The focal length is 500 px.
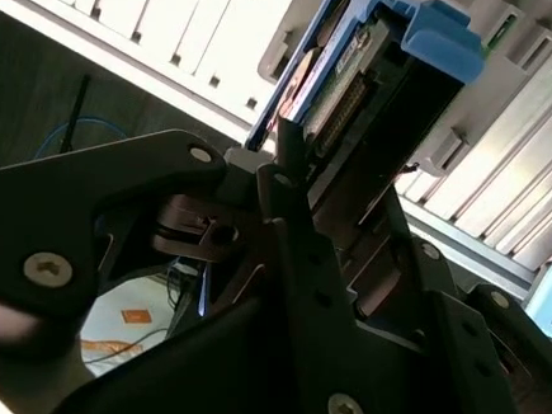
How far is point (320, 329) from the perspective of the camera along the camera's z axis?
0.261 ft

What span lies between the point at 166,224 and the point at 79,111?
1374mm

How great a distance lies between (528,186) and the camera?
48.7 centimetres

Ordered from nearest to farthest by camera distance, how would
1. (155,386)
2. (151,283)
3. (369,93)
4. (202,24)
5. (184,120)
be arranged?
(155,386) → (369,93) → (202,24) → (184,120) → (151,283)

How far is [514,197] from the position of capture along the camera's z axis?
495mm

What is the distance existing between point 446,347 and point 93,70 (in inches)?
54.03

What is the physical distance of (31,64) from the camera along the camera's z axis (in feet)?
4.318

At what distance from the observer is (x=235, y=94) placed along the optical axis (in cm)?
47.1

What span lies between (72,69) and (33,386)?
1.391 m

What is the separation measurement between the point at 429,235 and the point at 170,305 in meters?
1.102

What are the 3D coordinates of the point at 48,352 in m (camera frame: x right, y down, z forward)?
(-0.032, 0.021, 0.072)

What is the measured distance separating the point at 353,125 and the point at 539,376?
71mm

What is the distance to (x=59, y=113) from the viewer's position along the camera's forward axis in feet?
4.525

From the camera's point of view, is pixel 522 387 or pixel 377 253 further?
pixel 377 253

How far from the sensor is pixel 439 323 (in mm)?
95

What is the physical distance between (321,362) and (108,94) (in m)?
1.380

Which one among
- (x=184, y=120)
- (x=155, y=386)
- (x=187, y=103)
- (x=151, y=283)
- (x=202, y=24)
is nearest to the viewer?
(x=155, y=386)

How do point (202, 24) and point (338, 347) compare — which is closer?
point (338, 347)

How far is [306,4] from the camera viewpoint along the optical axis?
42.1 centimetres

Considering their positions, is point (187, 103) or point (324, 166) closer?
point (324, 166)

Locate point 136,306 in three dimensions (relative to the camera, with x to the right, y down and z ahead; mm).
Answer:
(-418, 299, 1511)

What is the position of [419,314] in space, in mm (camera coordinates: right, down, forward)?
(30, 22, 104)

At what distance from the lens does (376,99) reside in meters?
0.123
